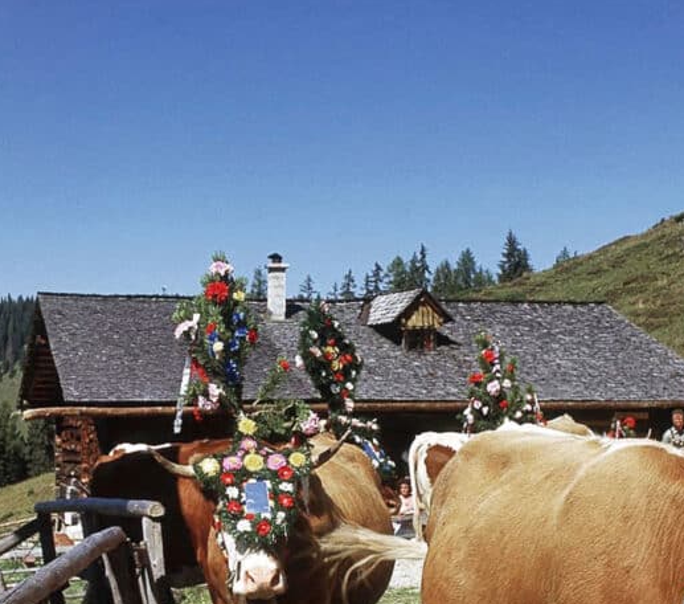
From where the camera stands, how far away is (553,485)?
4.56 m

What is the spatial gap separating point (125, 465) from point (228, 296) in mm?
2445

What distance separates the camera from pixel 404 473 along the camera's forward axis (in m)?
23.4

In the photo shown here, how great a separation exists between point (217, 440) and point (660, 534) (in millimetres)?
4405

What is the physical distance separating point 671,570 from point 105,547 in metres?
3.45

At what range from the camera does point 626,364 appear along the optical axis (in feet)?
105

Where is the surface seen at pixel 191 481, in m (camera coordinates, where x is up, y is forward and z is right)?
(-1.30, 7.28, -1.09)

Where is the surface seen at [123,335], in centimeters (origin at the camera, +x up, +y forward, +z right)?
(-94, 2793, -602)

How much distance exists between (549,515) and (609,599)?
59cm

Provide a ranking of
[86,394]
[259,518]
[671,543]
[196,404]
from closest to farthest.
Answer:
[671,543], [259,518], [196,404], [86,394]

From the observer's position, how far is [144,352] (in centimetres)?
2731

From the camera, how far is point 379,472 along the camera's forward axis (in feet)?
31.8

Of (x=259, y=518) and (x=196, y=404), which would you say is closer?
(x=259, y=518)

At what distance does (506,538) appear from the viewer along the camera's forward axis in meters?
4.57

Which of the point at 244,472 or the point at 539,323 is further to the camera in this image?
the point at 539,323

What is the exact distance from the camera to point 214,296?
7.39m

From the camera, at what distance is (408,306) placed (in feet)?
99.1

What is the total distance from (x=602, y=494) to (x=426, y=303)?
1049 inches

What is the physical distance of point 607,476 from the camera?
4131 millimetres

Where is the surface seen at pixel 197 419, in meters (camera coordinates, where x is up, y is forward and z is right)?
(-0.91, 7.87, -1.12)

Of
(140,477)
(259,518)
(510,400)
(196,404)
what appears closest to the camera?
(259,518)

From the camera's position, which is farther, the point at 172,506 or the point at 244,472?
the point at 172,506

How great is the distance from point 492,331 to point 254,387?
382 inches
